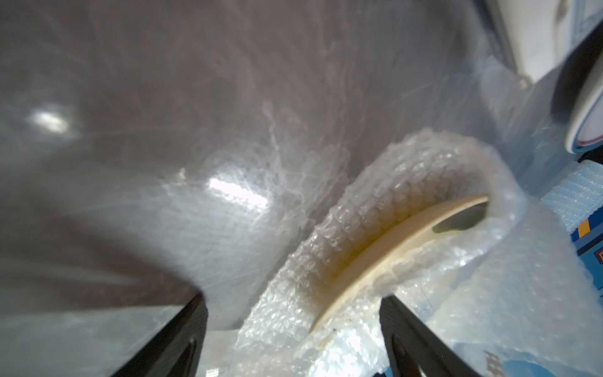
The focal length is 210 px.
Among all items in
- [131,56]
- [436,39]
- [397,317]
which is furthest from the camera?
[397,317]

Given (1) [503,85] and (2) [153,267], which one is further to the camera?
(1) [503,85]

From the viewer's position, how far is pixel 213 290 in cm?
9.2

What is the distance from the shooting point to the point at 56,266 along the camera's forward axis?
5.5cm

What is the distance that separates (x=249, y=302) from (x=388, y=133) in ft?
0.34

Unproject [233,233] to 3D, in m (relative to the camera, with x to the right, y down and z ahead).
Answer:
(-0.022, 0.016, 0.076)

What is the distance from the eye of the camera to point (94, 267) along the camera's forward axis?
2.36 inches

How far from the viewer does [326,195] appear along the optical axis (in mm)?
85

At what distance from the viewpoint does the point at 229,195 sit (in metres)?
0.07

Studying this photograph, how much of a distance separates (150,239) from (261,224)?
0.04 metres

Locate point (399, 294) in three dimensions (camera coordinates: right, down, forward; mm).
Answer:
(54, 53, 110)

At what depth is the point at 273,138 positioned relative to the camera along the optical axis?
0.195 ft

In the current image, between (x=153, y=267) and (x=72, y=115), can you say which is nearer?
(x=72, y=115)

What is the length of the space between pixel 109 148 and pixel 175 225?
0.03m

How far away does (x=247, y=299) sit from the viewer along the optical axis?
111 millimetres

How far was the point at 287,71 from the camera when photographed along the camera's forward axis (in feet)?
0.17

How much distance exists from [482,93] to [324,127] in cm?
7.4
